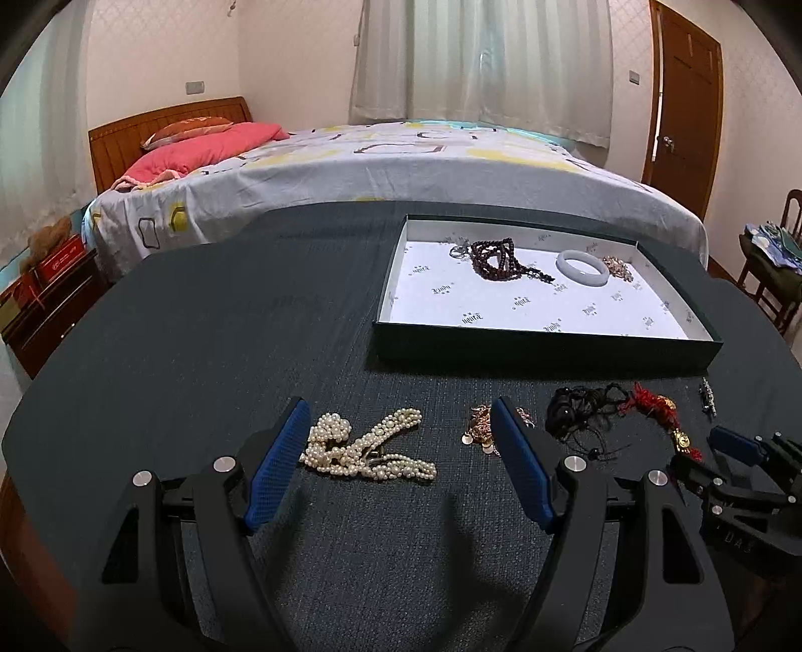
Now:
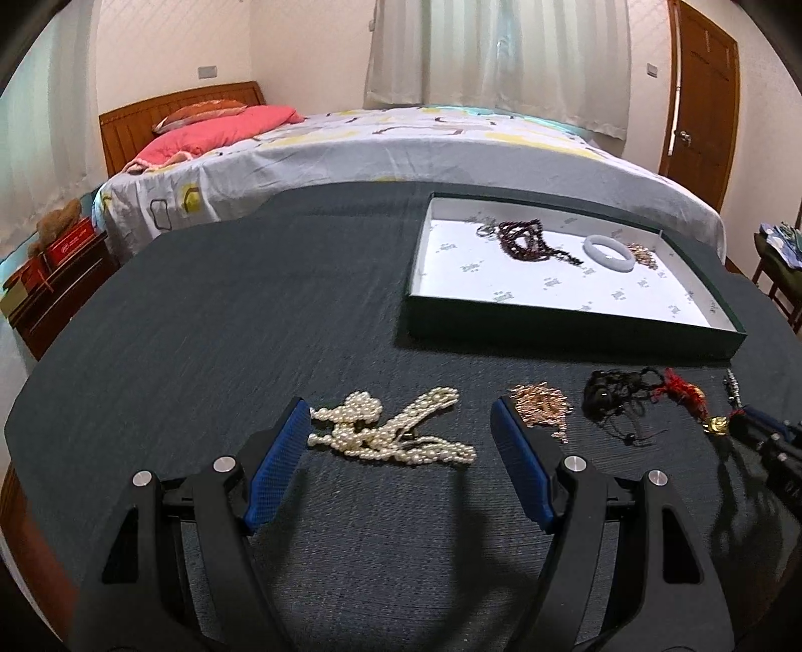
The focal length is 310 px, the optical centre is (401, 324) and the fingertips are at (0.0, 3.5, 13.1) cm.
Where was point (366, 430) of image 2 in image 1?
[336, 448]
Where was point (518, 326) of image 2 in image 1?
[484, 348]
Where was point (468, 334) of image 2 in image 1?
[434, 357]
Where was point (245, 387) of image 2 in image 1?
[231, 407]
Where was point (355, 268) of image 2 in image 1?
[332, 292]
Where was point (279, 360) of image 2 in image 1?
[260, 383]
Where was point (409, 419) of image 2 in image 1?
[376, 438]
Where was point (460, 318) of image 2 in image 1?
[428, 342]
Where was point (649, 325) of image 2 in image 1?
[618, 341]
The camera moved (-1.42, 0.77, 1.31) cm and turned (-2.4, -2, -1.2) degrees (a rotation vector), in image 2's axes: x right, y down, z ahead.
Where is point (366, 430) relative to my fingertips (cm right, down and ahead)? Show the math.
Match in image 1: (336, 448)
Lens distortion: too large to triangulate
Depth by eye ≈ 15.0 cm
Right of the camera ≈ -1.8 cm
Down from the camera ≈ 5.4 cm
From the fingertips = (right, down, depth) - fingertips = (-1.8, 5.4, 15.0) - (0.0, 3.5, 13.1) = (-1.8, 1.9, 1.9) cm
Is that point where the fingertips would close? no
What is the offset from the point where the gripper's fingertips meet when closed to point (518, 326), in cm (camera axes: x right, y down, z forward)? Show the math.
Match in image 1: (484, 348)
Lens distortion: too large to triangulate
Depth by eye ≈ 18.9 cm
Right of the camera ≈ 7.5 cm
Down from the camera ≈ 0.2 cm
From the fingertips = (right, down, depth) - fingertips = (7.5, 0.2, 18.9) - (0.0, 3.5, 13.1) = (7.5, -3.3, 5.8) cm
Is that point where the fingertips would close? no
